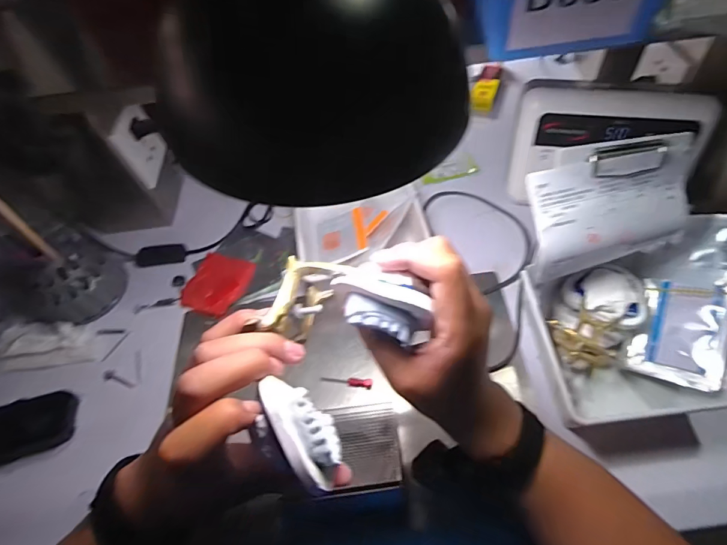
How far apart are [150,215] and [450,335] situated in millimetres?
501

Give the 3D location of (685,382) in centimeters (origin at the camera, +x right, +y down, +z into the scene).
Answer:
(30.9, 10.5, 37.4)

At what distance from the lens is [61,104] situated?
1.562 feet

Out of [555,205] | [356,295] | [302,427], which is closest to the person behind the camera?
[302,427]

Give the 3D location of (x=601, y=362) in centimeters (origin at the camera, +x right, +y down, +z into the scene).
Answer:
(23.3, 8.7, 38.8)

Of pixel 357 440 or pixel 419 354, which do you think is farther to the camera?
pixel 357 440

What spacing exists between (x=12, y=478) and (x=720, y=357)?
706 millimetres

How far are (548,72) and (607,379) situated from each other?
0.58 metres

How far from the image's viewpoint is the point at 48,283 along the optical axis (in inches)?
19.94

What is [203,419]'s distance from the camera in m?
0.22

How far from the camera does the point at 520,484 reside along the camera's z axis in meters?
0.31

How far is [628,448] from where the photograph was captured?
39.9 cm

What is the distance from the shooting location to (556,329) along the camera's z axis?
0.41 meters

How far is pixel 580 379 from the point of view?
1.410 ft

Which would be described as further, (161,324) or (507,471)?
(161,324)

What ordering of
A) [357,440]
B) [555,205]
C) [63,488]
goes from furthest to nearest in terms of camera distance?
[63,488] > [357,440] > [555,205]

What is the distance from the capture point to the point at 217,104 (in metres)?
0.18

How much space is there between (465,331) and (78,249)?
48.1 cm

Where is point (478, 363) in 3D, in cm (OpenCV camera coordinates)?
(7.8, 6.1, 27.5)

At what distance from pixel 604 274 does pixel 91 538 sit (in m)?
0.49

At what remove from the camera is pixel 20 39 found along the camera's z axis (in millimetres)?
573

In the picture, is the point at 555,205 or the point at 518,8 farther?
the point at 555,205

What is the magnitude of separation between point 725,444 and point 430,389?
32.6 centimetres
